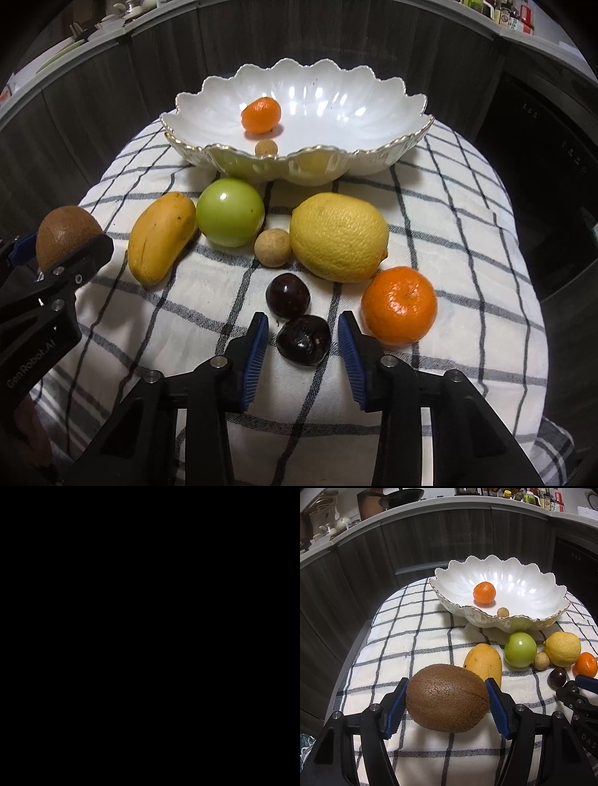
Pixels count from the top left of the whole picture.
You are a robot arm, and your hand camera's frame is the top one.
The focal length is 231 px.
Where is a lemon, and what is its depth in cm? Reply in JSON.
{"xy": [339, 236], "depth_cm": 11.7}
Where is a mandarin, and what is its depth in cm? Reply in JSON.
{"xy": [399, 304], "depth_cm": 11.3}
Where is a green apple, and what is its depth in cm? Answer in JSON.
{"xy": [230, 212], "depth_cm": 13.9}
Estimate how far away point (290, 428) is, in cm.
10.4
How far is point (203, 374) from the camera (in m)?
0.066
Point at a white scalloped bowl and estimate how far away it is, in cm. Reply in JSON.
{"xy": [373, 111], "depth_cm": 25.0}
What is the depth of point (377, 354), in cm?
8.2
